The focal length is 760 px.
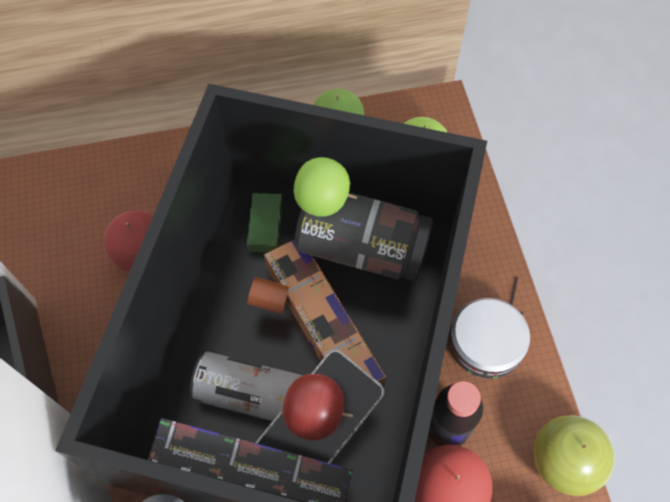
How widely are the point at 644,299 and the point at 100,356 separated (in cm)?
119.3

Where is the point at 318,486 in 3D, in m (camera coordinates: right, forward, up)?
(-0.015, 0.706, -0.220)

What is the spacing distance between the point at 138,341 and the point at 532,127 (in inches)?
48.20

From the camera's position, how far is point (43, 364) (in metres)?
0.806

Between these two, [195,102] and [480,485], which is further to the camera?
[195,102]

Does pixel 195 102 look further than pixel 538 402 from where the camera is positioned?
Yes

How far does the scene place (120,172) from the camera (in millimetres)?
958

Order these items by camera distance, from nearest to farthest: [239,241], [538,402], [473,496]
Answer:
1. [473,496]
2. [538,402]
3. [239,241]

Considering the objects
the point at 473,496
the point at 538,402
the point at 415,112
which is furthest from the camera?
the point at 415,112

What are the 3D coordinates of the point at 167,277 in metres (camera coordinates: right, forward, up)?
(-0.172, 0.781, -0.027)

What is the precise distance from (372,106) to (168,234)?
0.371 metres

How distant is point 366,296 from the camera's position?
0.877 meters

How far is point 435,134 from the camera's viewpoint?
77.5cm

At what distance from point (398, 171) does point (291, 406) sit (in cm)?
29.2

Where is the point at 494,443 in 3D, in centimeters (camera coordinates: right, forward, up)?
(16.9, 80.3, -20.5)

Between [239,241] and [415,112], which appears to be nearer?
[239,241]

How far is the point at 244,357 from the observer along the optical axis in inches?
33.26

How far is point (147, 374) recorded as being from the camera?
78.7 cm

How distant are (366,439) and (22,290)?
1.323 ft

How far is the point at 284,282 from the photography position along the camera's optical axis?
843mm

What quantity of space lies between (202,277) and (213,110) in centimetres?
20.1

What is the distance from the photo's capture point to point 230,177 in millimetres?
927

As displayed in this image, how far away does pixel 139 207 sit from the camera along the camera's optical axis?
0.936 meters
